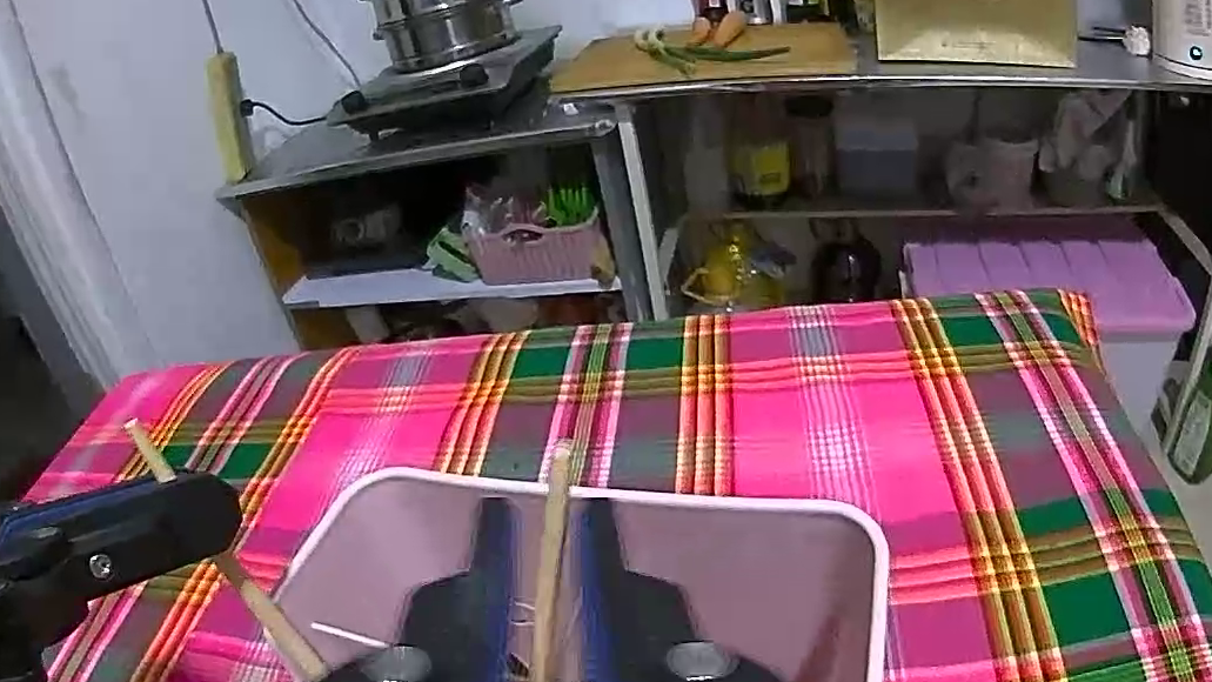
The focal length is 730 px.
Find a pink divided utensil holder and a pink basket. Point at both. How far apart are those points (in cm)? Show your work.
Pink divided utensil holder: pixel (782, 583), depth ≈ 17.0 cm
Pink basket: pixel (521, 255), depth ≈ 115.9 cm
Difference across the image ≈ 21.8 cm
Depth difference = 115.9 − 17.0 = 98.9 cm
Straight-line distance = √(difference across the image² + depth difference²) = √(21.8² + 98.9²) = 101.3 cm
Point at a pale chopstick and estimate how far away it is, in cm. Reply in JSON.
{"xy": [286, 637], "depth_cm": 17.0}
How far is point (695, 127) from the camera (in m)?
1.26
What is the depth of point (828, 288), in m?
1.39
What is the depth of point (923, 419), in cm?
35.2
